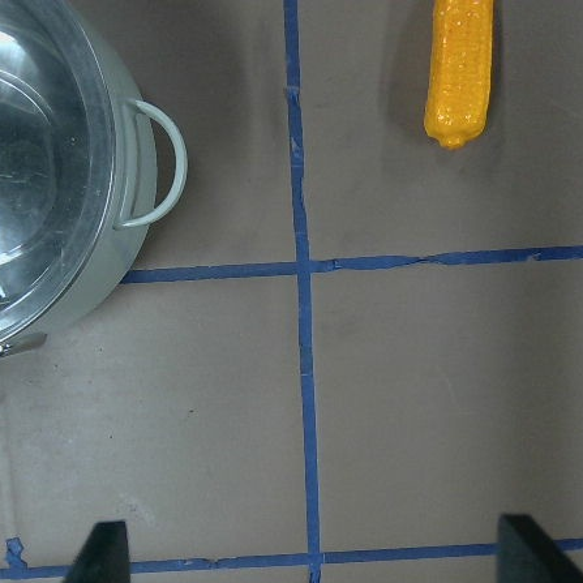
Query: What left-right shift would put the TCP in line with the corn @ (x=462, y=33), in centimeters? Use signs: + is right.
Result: 12.2
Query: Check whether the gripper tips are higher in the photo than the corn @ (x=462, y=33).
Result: no
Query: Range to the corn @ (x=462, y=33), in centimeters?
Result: 40.9
